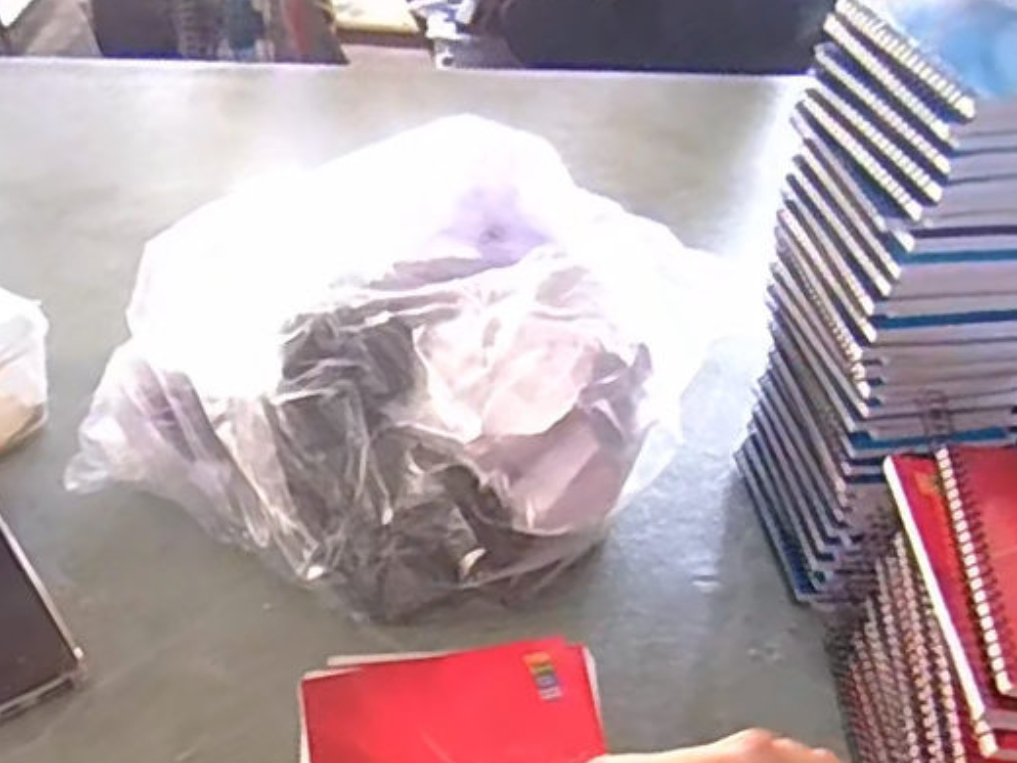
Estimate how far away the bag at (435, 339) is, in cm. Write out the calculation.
Edge pixels: (148, 242), (659, 470)
Actual size ≈ 32.0 cm
Size in pixels = √((659 − 148)² + (470 − 242)²) = 560 px
Focal length ≈ 1110 px
Depth = focal length × actual size / size in pixels = 1110 × 32.0 / 560 = 63.4 cm
